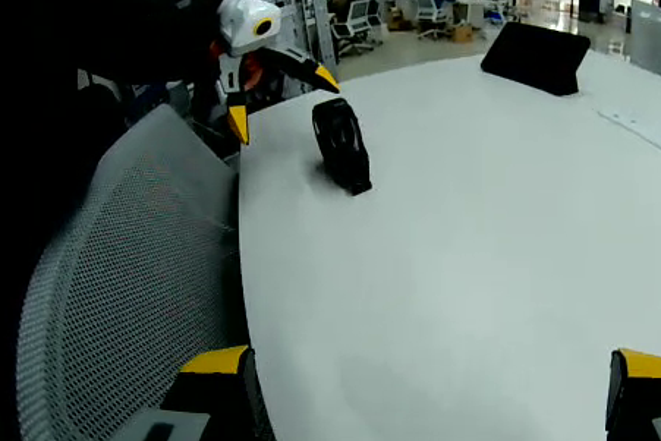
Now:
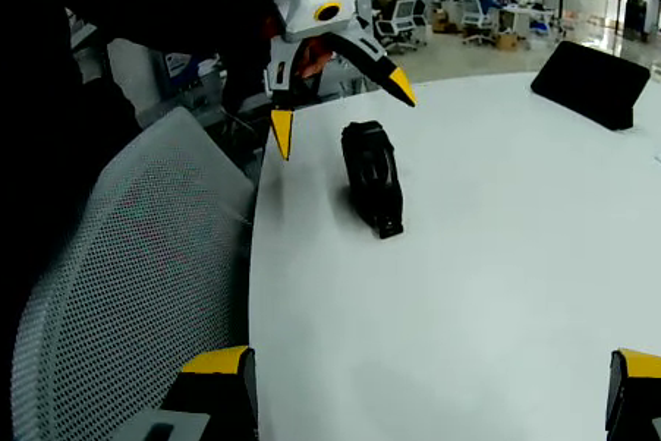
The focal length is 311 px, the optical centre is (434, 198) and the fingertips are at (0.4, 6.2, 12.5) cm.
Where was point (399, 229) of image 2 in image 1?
[369, 185]
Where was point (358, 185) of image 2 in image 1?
[329, 150]
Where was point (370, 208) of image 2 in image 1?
[341, 173]
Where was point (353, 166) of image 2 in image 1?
[324, 136]
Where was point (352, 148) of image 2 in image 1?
[322, 120]
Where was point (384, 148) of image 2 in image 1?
[350, 118]
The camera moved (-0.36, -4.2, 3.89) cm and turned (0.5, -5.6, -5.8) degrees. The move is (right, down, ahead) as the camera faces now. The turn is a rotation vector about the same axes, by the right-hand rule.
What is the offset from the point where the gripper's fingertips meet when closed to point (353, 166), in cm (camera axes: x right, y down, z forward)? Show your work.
Same point in image 1: (324, 136)
Lens distortion: too large to triangulate
Estimated depth ≈ 30.2 cm
Right of the camera ≈ -8.0 cm
Down from the camera ≈ -3.2 cm
Offset = (right, down, depth) − fingertips = (-8.0, -3.2, 30.2) − (0.4, 6.2, 12.5) = (-8.4, -9.4, 17.7) cm
Would closing now pinch that exact spot? no
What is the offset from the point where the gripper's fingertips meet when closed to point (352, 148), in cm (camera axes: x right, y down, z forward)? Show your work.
Same point in image 1: (322, 120)
Lens distortion: too large to triangulate
Estimated depth ≈ 30.3 cm
Right of the camera ≈ -8.3 cm
Down from the camera ≈ -5.0 cm
Offset = (right, down, depth) − fingertips = (-8.3, -5.0, 30.3) − (0.4, 6.2, 12.5) = (-8.7, -11.2, 17.8) cm
Would closing now pinch that exact spot? no
